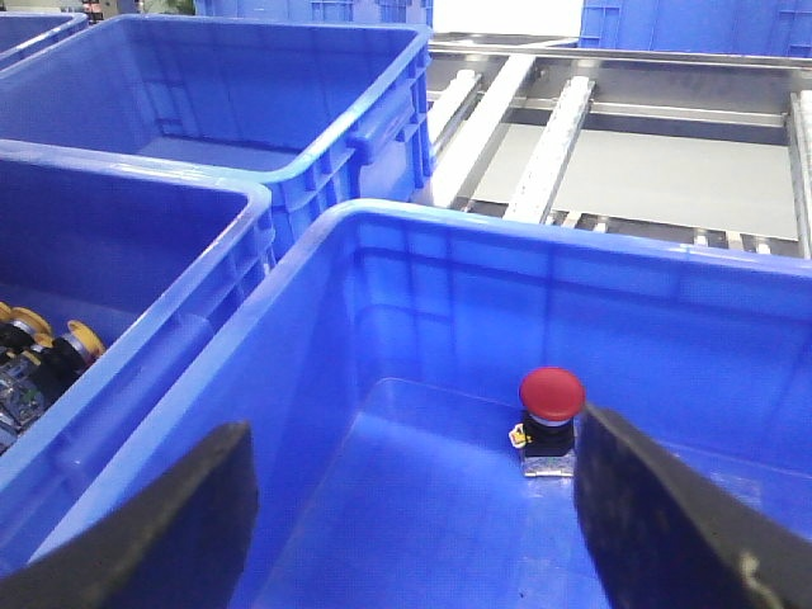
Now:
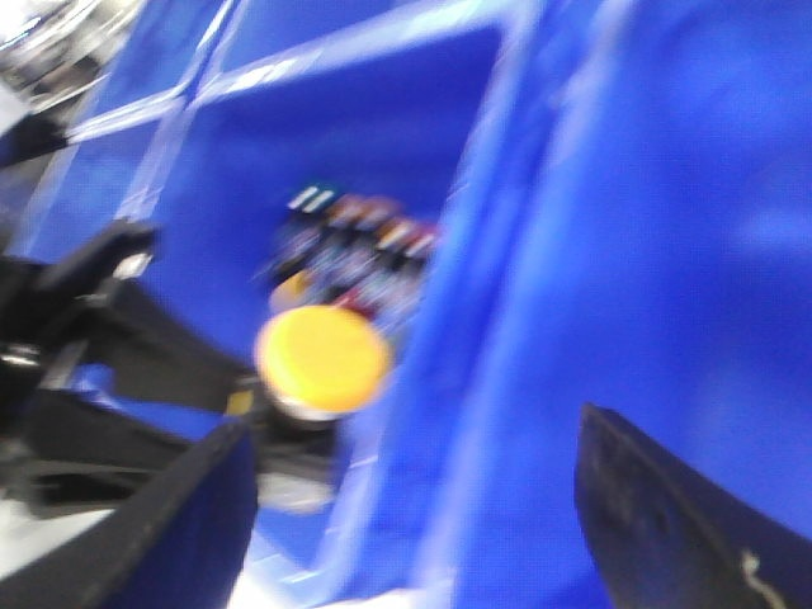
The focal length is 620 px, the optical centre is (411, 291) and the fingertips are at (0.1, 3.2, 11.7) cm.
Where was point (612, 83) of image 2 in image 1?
[298, 271]
